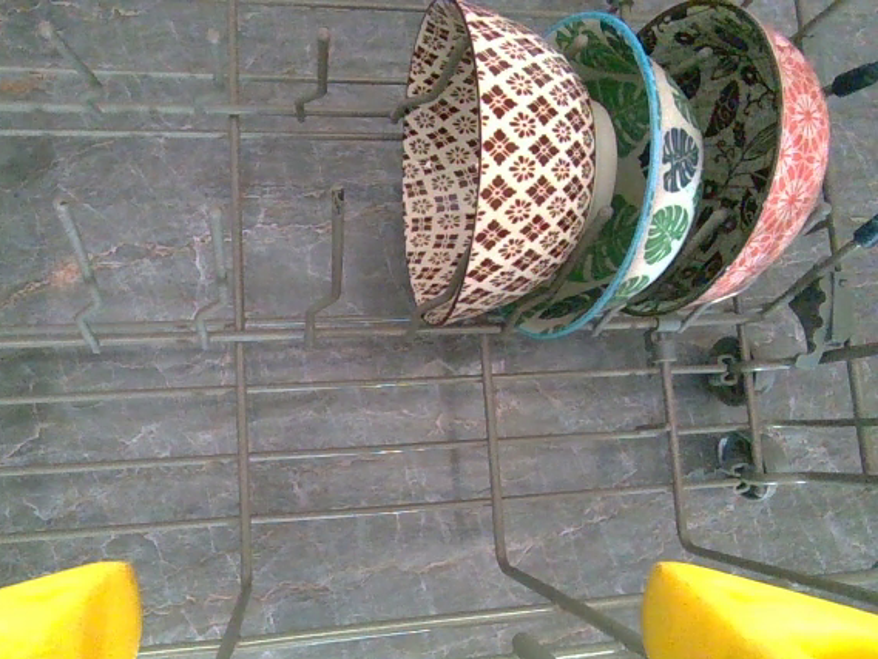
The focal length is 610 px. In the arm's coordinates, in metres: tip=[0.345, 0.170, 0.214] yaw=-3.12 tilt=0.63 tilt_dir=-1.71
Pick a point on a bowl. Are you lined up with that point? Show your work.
Bowl: at (499, 150)
Where the gripper would land if it went straight down: (343, 508)
Offset right in the image ≈ 0.036 m
Offset up in the image ≈ 0.108 m
Image right, in the arm's axes = (cos(yaw), sin(yaw)) = (cos(-3.12), sin(-3.12)) = (-1.000, -0.022)
Image up, in the arm's axes = (-sin(yaw), cos(yaw)) = (0.022, -1.000)
Move = offset right × image right + offset up × image up = 0.036 × (-1.000, -0.022) + 0.108 × (0.022, -1.000) = (-0.034, -0.109) m
Target = tip + move = (0.345, 0.170) + (-0.034, -0.109) = (0.311, 0.061) m
Distance to move = √((-0.034)² + (-0.109)²) = 0.114 m
Lined up (within 0.02 m)? 0.114 ≥ 0.02, so no
